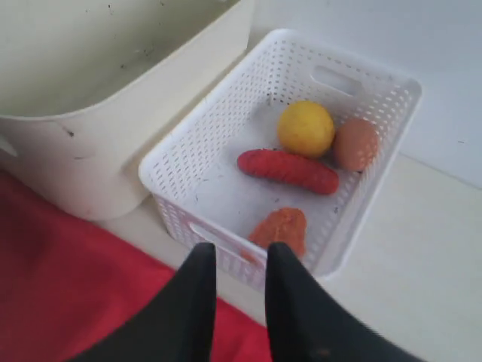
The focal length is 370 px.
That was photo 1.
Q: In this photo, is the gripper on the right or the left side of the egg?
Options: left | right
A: left
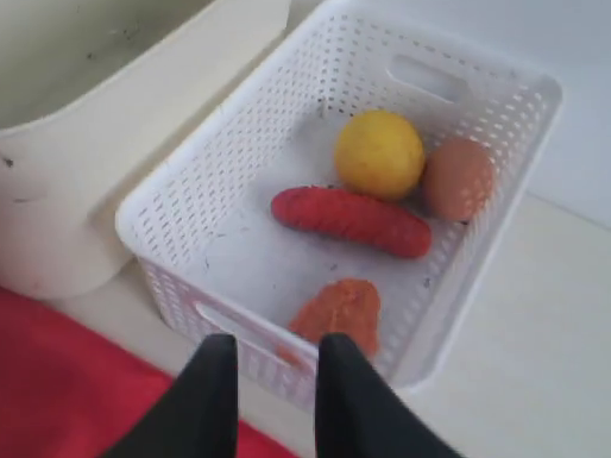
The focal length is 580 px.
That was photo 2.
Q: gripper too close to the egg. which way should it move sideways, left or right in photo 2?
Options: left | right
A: left
